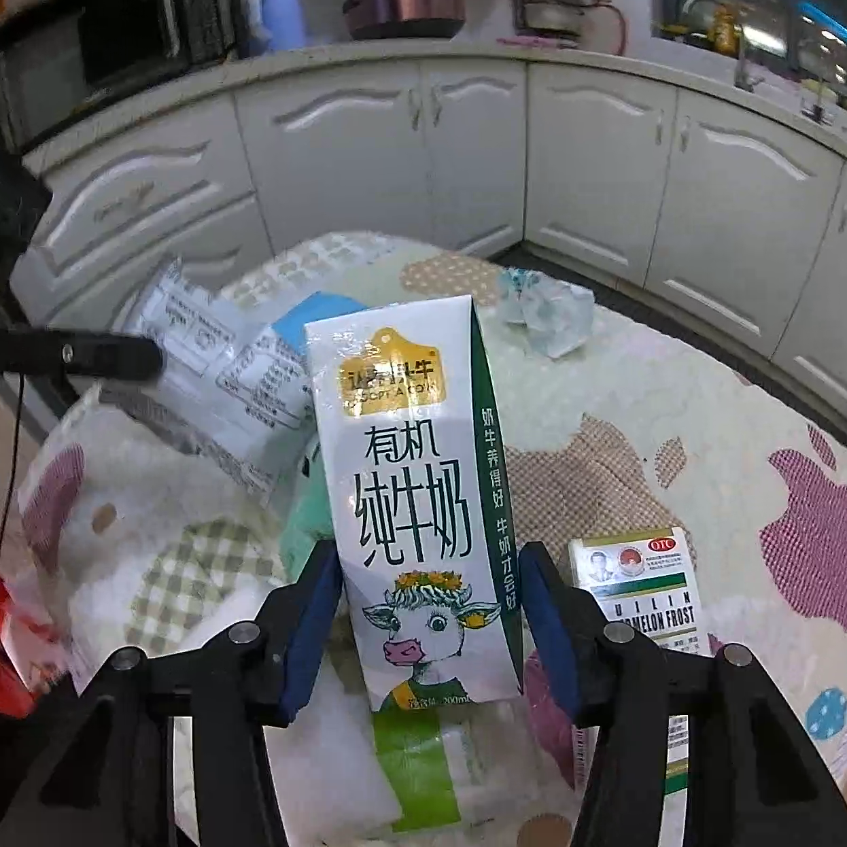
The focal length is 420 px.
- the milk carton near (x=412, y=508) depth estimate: 10.5 centimeters
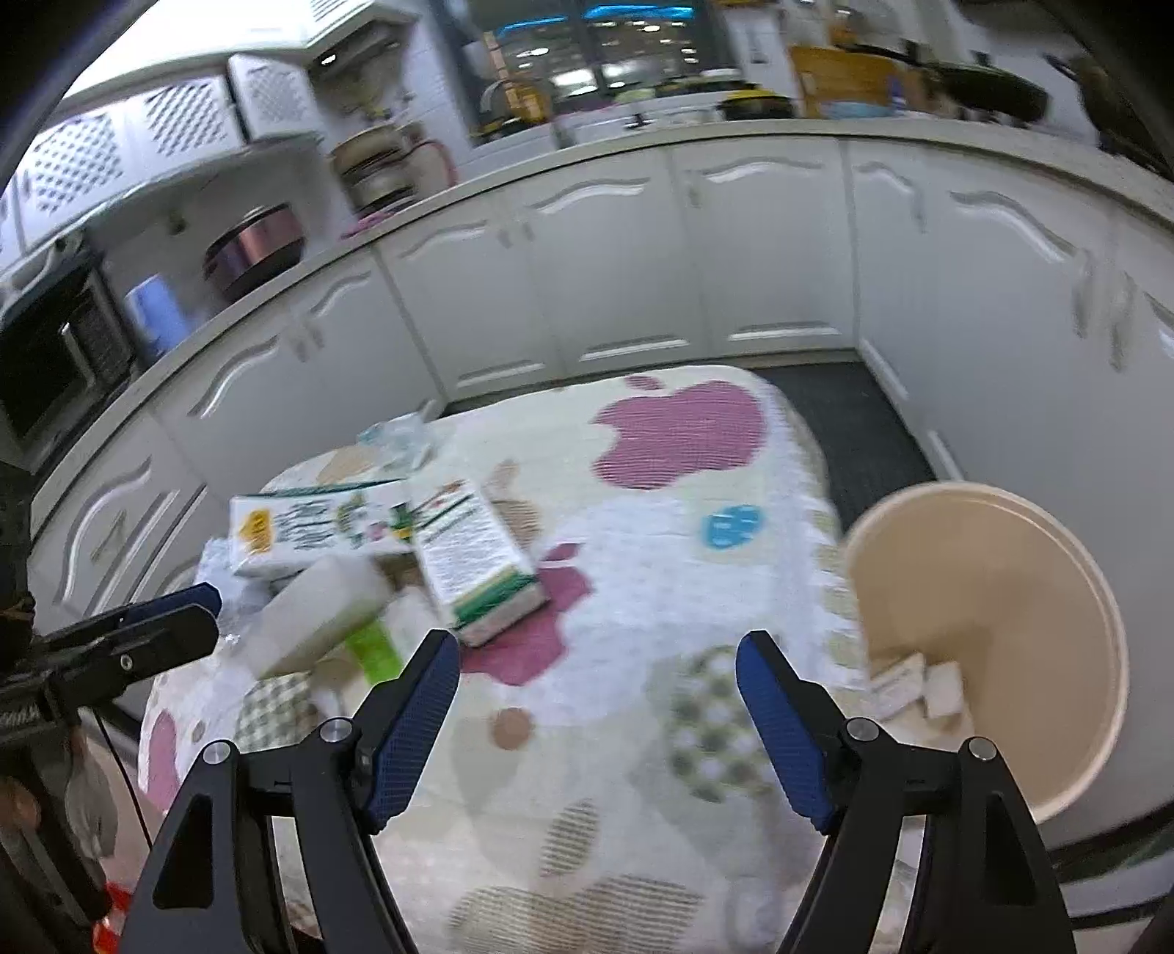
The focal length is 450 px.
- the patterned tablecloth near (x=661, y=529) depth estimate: 24.9 centimeters
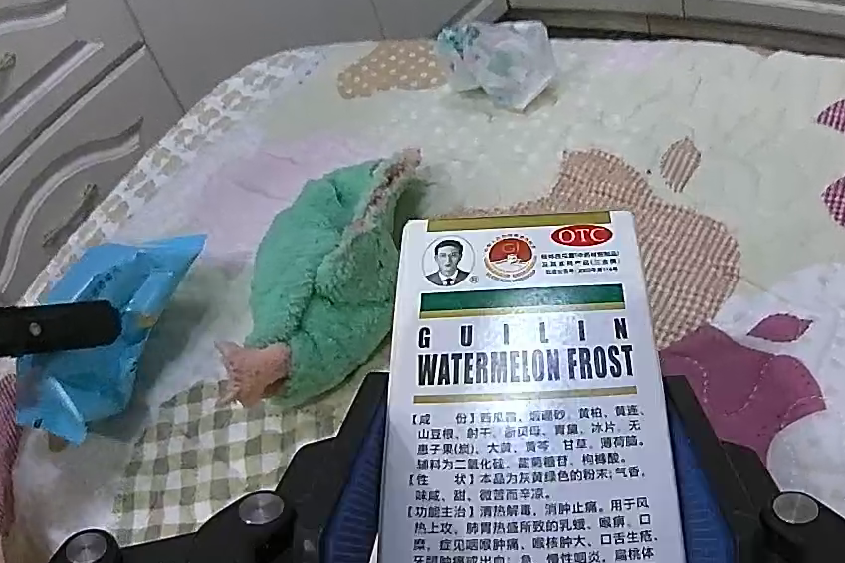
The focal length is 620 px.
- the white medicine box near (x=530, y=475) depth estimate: 9.8 centimeters
